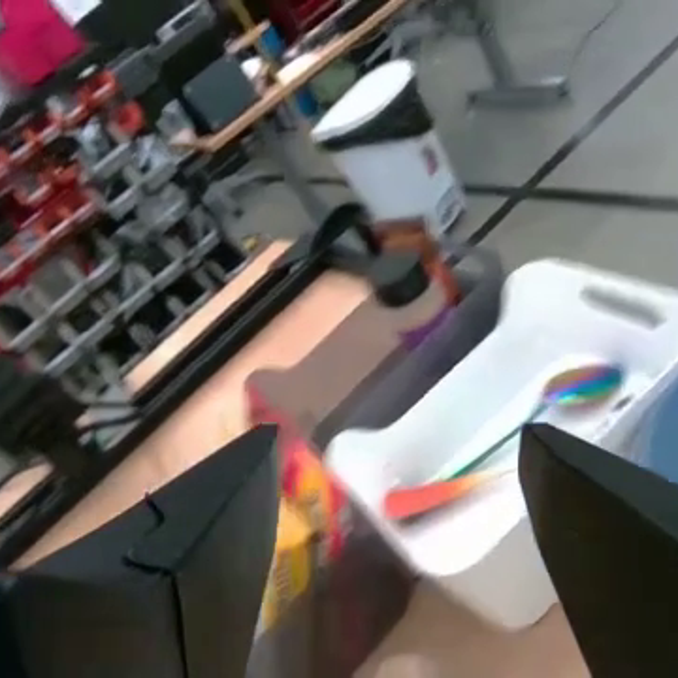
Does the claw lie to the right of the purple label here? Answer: No.
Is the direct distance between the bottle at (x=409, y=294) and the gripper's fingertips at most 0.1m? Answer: No.
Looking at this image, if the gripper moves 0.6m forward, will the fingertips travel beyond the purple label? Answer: Yes.
